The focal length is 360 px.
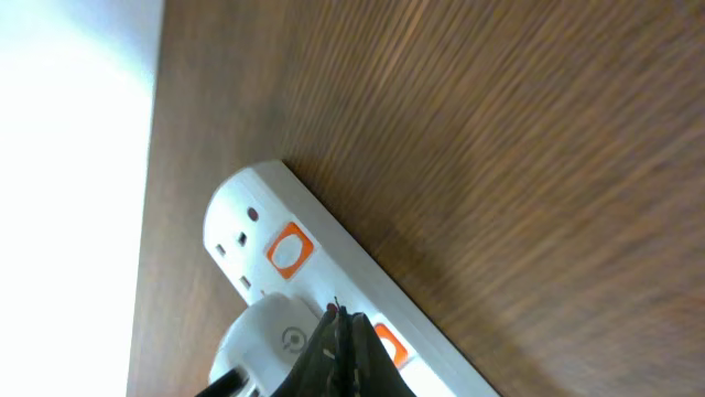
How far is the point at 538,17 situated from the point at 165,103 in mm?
217

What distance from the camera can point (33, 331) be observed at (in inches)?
12.59

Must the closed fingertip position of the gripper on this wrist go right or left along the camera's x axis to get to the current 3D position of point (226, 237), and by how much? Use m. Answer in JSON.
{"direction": "left", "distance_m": 0.061}

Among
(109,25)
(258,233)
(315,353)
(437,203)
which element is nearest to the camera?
(315,353)

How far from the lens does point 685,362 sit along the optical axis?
9.6 centimetres

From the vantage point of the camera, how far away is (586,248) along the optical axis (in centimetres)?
10.3

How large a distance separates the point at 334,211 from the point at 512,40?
96 millimetres

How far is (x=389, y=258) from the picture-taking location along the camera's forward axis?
150 millimetres

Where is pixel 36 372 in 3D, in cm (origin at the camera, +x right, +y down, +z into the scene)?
(-32.3, 18.0, 36.7)

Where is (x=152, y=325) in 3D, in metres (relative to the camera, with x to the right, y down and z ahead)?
(-0.216, 0.140, 0.390)

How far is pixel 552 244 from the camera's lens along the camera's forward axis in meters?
0.108

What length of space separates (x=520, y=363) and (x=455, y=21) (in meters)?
0.117

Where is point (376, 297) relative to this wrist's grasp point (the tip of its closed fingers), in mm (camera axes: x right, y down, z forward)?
(10, 3, 43)

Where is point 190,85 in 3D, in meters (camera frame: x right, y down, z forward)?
(-0.093, -0.065, 0.207)

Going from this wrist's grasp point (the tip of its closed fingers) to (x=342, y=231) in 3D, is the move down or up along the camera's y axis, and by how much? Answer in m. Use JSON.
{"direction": "up", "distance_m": 0.021}

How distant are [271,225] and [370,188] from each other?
0.045 meters

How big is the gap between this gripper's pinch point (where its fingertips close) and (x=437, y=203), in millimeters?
57

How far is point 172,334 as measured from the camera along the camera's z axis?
35.5cm

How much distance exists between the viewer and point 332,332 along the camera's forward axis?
7.9 centimetres

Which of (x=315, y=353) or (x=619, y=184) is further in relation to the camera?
(x=619, y=184)

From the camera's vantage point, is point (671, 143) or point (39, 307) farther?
point (39, 307)

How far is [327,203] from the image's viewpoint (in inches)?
6.42

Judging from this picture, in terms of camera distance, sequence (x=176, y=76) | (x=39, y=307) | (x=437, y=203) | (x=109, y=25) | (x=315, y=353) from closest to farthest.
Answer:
(x=315, y=353) < (x=437, y=203) < (x=109, y=25) < (x=176, y=76) < (x=39, y=307)

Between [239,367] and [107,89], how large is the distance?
18.4 centimetres

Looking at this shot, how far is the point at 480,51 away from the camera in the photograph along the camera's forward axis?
106mm

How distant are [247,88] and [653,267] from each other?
0.171 meters

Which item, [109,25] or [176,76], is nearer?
[109,25]
